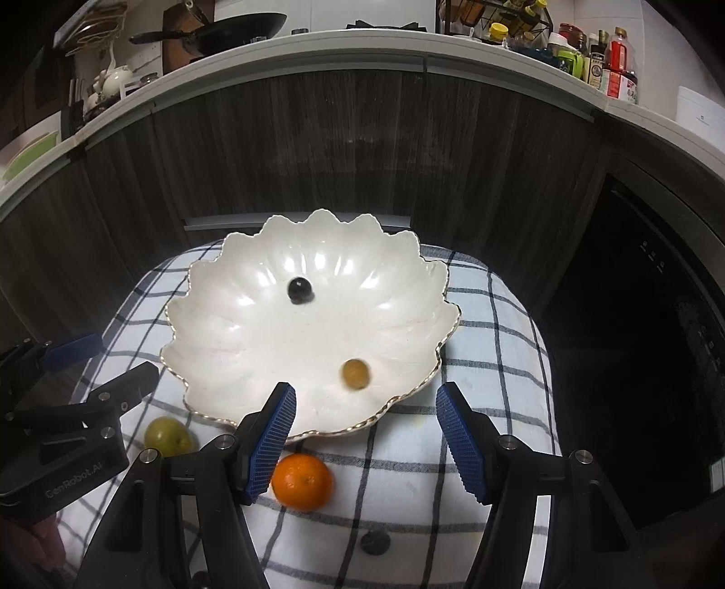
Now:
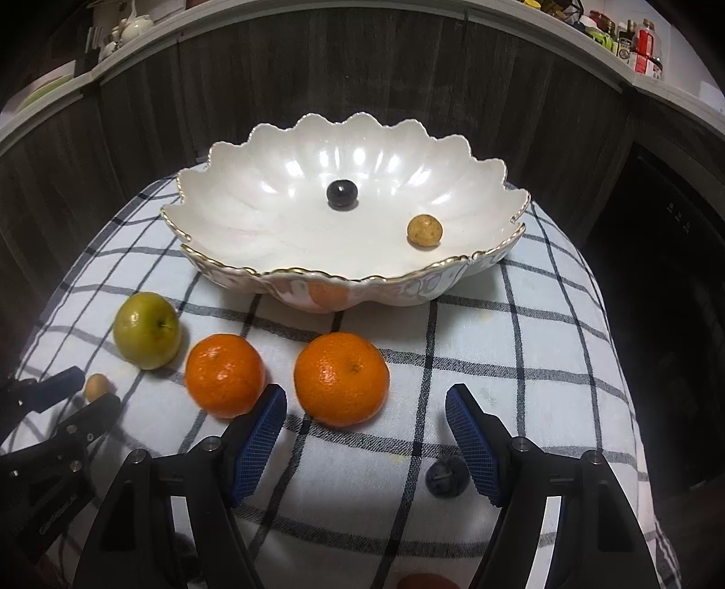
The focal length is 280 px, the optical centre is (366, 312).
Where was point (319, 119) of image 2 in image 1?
[283, 221]
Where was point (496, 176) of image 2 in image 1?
[439, 283]
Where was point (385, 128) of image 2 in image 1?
[344, 225]
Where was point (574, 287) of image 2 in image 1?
[515, 374]
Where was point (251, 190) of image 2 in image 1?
[230, 305]
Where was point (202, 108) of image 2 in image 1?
[183, 180]
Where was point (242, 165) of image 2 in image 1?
[219, 280]
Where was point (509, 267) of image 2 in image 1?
[449, 368]
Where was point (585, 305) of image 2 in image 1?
[523, 392]
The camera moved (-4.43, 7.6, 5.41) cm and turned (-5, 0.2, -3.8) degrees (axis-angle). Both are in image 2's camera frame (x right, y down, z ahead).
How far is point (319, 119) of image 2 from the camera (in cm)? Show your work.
In image 1: (283, 221)
Lens distortion: too large to triangulate
Depth by eye ≈ 27.3 cm
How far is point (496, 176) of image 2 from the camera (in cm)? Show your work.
In image 1: (439, 283)
Lens distortion: too large to triangulate
Depth by eye ≈ 21.1 cm
